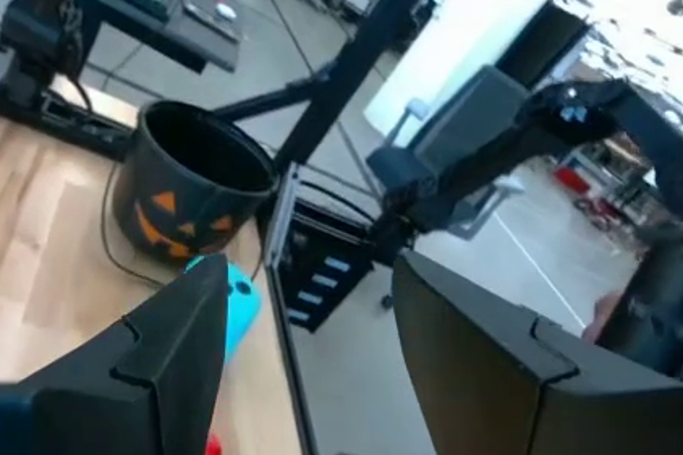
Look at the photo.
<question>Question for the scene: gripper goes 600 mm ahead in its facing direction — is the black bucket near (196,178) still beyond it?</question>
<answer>nope</answer>
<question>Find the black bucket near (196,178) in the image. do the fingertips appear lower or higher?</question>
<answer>lower</answer>
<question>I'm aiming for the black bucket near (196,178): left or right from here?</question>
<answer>left</answer>
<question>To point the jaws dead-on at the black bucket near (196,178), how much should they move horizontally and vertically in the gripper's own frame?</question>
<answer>82 mm to the left / 119 mm down</answer>
